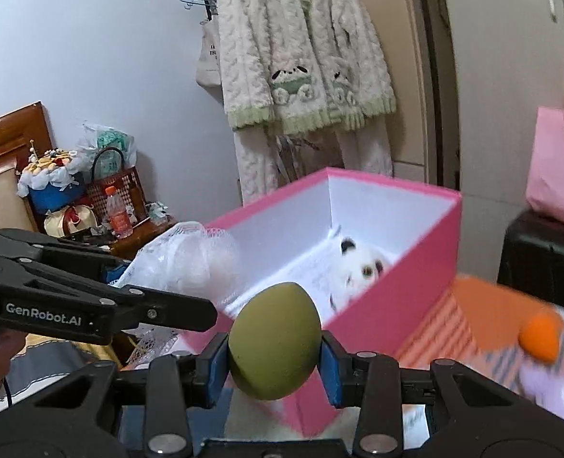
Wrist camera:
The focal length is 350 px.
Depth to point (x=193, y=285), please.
Roughly 7.1 in.
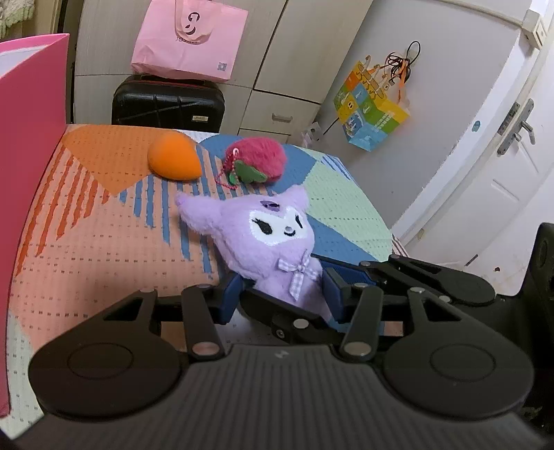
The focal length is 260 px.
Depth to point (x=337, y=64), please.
Roughly 38.3 in.
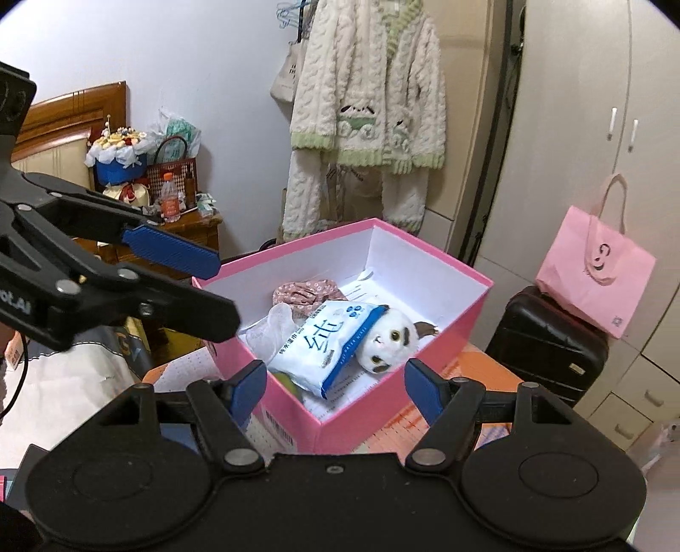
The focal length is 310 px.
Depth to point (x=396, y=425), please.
Roughly 12.4 in.
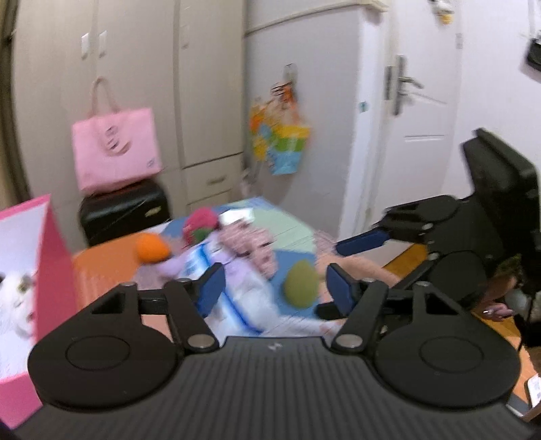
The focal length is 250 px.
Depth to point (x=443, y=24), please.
Roughly 30.4 in.
